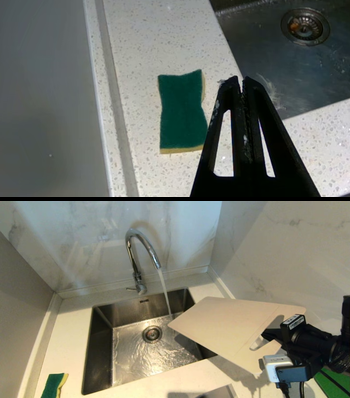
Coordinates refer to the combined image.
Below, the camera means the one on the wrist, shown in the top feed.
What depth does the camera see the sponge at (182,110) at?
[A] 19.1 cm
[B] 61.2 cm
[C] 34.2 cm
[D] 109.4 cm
[C] 34.2 cm
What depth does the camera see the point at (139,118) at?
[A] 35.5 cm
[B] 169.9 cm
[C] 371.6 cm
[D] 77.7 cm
[A] 35.5 cm
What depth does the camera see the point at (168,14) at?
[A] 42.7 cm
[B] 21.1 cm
[A] 42.7 cm
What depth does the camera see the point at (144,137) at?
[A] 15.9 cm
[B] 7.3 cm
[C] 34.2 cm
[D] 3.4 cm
[C] 34.2 cm
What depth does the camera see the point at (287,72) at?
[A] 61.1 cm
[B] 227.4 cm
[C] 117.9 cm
[A] 61.1 cm
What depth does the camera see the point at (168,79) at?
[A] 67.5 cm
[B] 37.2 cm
[B] 37.2 cm
